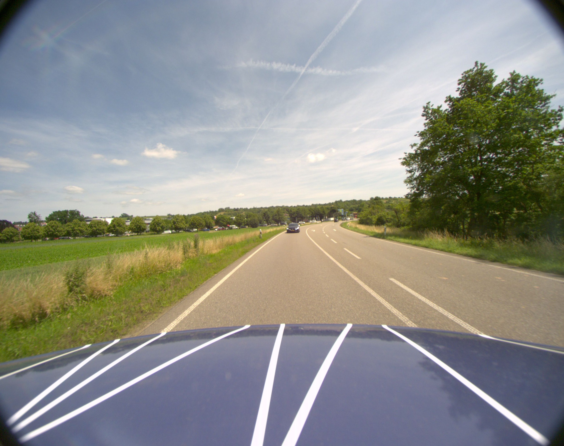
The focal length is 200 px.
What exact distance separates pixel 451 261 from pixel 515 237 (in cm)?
1094

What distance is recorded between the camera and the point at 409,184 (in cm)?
2149

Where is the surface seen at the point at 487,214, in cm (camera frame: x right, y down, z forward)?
(1604, -82, 1558)

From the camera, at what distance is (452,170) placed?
46.7 feet

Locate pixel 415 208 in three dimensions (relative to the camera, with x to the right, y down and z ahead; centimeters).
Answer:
(1270, -163, 1903)

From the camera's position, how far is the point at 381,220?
123 feet

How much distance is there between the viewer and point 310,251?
36.4 feet

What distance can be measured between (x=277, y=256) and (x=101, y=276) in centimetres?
647

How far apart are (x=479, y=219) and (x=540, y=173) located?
5036mm

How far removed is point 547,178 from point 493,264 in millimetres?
10062

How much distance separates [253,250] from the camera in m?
12.3

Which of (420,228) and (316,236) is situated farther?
(420,228)

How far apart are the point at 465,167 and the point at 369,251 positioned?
10110 millimetres

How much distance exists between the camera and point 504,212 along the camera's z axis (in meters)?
14.8

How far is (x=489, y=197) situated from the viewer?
13.8 metres

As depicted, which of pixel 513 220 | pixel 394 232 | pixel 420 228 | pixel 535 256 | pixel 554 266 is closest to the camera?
pixel 554 266

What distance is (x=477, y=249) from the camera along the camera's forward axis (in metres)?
9.24

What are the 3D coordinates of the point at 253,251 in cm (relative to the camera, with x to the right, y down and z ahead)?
(-182, 158, 1205)

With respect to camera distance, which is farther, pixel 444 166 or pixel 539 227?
pixel 444 166

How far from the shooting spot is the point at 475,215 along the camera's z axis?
1700cm

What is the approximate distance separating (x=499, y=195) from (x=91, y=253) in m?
41.0

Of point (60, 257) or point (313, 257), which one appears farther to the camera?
point (60, 257)

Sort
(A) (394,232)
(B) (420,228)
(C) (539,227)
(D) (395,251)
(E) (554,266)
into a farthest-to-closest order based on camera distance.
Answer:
(B) (420,228) > (A) (394,232) > (C) (539,227) > (D) (395,251) > (E) (554,266)
